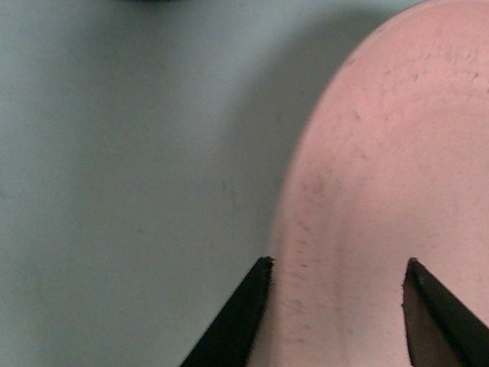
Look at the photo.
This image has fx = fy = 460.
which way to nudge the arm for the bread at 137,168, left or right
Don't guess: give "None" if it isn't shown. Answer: None
Can you see the pink plate? Answer: Yes
